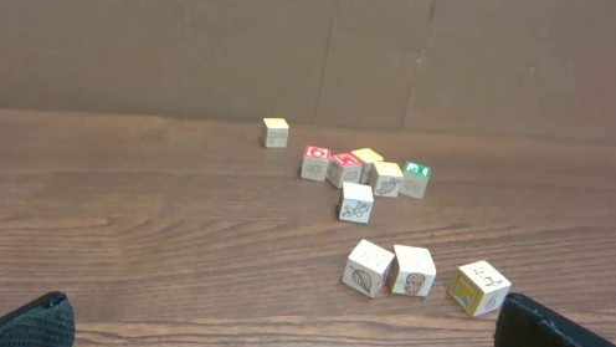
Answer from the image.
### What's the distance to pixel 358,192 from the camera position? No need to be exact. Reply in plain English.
About 42 cm.

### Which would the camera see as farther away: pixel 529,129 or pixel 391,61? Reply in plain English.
Probably pixel 529,129.

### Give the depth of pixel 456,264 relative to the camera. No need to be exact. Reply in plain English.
Estimated at 40 cm.

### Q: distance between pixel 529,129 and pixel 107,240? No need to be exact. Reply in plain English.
It comes to 69 cm.

